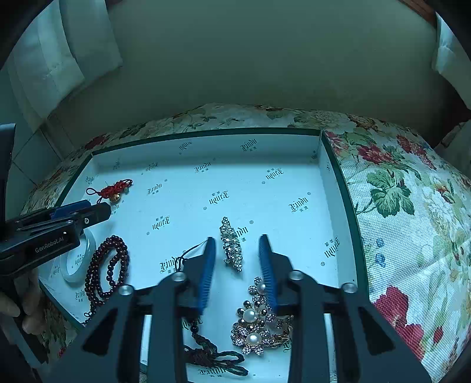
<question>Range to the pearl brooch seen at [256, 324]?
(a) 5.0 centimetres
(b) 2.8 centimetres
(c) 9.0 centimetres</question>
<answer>c</answer>
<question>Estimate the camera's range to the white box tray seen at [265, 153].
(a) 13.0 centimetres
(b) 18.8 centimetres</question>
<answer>b</answer>
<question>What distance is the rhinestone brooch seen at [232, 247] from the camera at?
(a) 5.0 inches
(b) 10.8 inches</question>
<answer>a</answer>
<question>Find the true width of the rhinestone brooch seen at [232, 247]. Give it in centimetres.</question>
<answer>1.3 centimetres</answer>
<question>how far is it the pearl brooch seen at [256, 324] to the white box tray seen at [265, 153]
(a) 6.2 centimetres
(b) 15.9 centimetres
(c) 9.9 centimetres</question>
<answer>b</answer>
